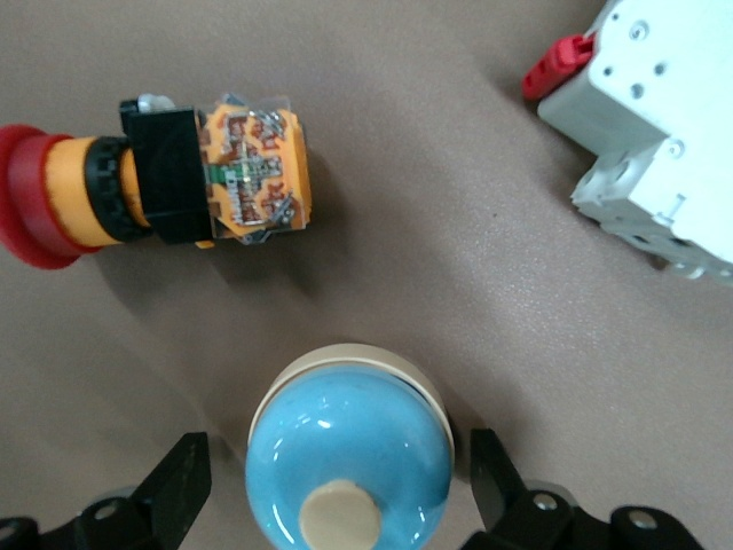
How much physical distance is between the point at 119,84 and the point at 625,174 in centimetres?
14.4

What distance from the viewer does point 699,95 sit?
0.095m

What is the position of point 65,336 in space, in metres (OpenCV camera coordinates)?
(-0.101, 0.020, 0.146)

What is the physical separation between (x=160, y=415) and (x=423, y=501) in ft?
0.301

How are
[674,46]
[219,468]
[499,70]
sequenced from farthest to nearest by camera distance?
[219,468], [499,70], [674,46]

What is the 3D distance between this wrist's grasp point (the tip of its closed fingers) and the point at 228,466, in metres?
0.040

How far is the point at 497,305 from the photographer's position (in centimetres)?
13.8

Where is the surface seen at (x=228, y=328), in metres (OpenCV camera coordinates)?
(-0.045, 0.017, 0.143)

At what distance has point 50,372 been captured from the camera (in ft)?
0.486

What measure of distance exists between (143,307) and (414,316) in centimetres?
8.7

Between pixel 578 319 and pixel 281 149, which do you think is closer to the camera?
pixel 281 149

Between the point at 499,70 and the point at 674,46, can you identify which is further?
the point at 499,70

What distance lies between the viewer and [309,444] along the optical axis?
0.111 metres

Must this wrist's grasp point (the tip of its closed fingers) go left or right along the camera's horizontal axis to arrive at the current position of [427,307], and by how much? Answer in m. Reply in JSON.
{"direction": "right", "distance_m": 0.029}

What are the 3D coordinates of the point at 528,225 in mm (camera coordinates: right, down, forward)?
(48, -16, 134)

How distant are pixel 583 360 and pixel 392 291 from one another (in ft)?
0.210

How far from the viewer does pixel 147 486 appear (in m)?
0.115

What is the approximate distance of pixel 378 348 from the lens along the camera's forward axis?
14.1cm

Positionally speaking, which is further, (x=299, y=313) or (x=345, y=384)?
(x=299, y=313)

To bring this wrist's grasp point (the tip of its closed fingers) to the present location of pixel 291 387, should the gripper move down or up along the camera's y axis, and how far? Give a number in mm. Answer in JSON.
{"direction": "up", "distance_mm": 29}

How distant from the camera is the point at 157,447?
0.492 feet

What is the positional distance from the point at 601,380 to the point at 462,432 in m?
0.047

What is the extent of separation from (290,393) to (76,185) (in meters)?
0.075

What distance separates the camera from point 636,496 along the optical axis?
0.474 feet

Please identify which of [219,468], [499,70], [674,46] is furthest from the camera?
[219,468]

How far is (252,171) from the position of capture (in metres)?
0.109

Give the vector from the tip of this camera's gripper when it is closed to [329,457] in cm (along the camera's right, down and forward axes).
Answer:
(0.1, -1.5, -5.5)
